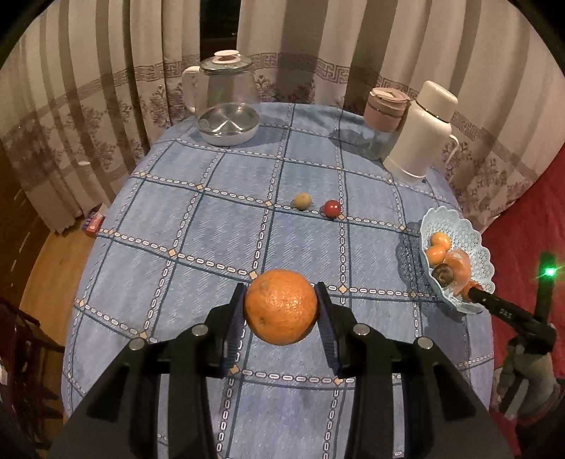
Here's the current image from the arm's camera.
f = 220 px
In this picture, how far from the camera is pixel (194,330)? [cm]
7.7 centimetres
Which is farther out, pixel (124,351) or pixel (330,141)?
pixel (330,141)
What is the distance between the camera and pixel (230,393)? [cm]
19.9 centimetres
